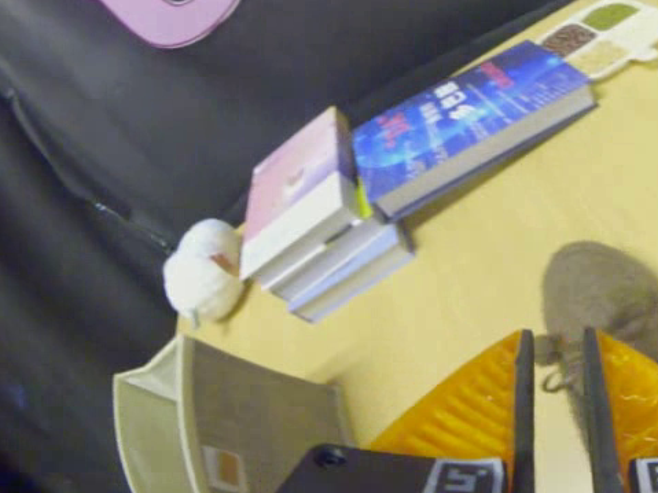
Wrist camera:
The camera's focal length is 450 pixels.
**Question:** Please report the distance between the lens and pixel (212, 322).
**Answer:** approx. 746 millimetres

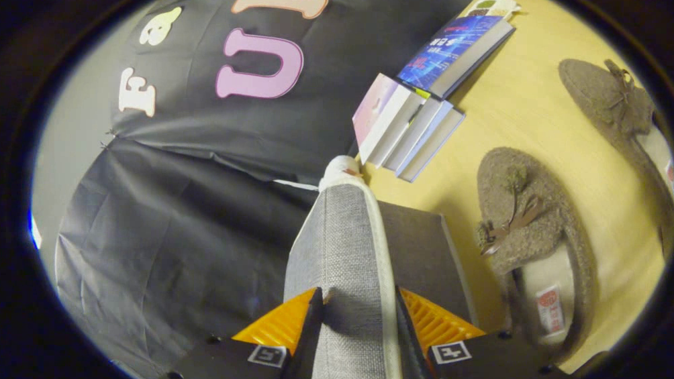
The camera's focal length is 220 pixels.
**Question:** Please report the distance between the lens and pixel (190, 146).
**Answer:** approx. 832 millimetres

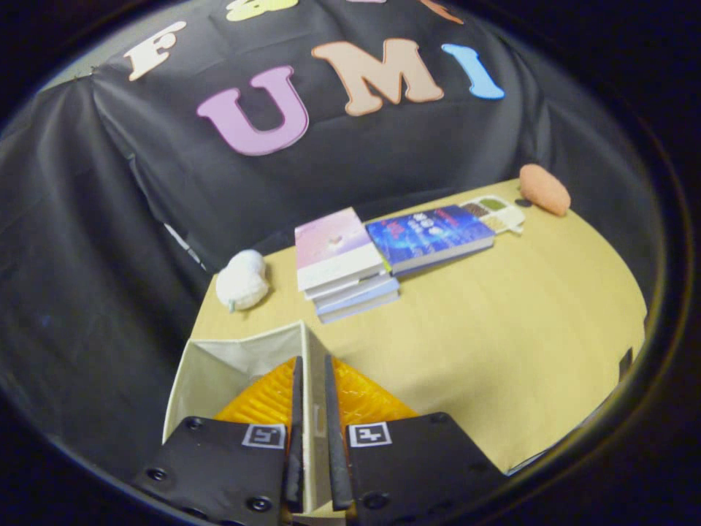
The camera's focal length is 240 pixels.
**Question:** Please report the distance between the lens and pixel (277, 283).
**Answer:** approx. 606 millimetres

